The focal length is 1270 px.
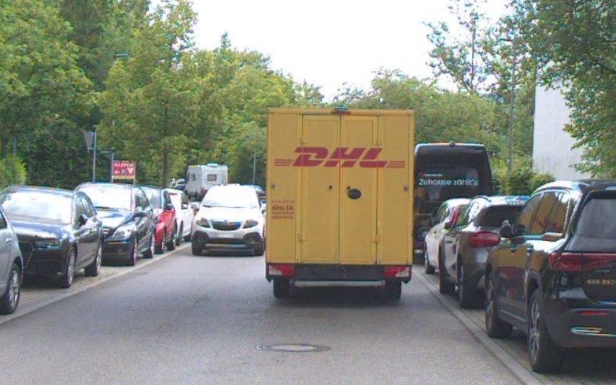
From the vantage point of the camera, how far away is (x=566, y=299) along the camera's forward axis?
10671 millimetres

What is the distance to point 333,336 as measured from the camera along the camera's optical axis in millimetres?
14150

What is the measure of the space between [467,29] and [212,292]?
61343mm

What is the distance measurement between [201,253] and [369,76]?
23.4 metres

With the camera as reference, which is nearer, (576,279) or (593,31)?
(576,279)

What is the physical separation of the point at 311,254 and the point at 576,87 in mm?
16752

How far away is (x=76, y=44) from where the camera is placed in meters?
60.0

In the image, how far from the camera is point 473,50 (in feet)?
260

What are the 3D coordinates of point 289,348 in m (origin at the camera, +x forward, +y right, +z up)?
(12.92, -0.19, -1.51)

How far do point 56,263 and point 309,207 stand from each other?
4.49 m

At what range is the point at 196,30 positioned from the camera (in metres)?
41.5

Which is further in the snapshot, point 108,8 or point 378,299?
point 108,8

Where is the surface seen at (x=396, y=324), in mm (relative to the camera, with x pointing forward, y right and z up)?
(15444, 1071, -1529)

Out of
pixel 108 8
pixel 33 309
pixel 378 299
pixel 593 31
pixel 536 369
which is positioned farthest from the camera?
pixel 108 8

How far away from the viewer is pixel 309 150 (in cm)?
1758

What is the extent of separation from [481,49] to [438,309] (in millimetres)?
60493

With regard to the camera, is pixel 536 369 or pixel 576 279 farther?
pixel 536 369

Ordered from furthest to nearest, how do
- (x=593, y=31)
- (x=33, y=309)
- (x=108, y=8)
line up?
1. (x=108, y=8)
2. (x=593, y=31)
3. (x=33, y=309)

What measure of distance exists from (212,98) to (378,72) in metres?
13.9

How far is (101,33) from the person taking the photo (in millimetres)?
63097

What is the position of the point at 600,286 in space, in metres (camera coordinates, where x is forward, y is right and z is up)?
(10.45, 2.42, -0.74)

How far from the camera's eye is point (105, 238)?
76.4ft

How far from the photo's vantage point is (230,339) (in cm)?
1383
